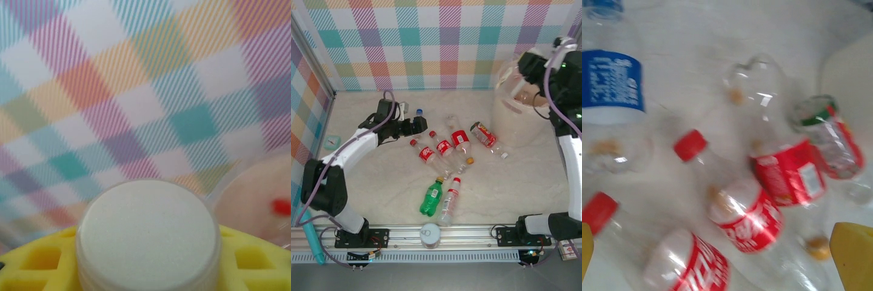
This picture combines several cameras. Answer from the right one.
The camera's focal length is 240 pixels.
Is the blue-labelled bottle at (x=603, y=91) sitting left or right of the fingertips?
left
In the wrist camera image, does the gripper need to move up or down to point straight at the blue-labelled bottle at (x=603, y=91)?
up
How far must I push the gripper forward so the fingertips line up with the blue-labelled bottle at (x=603, y=91), in cm? A rough figure will do.
10 centimetres
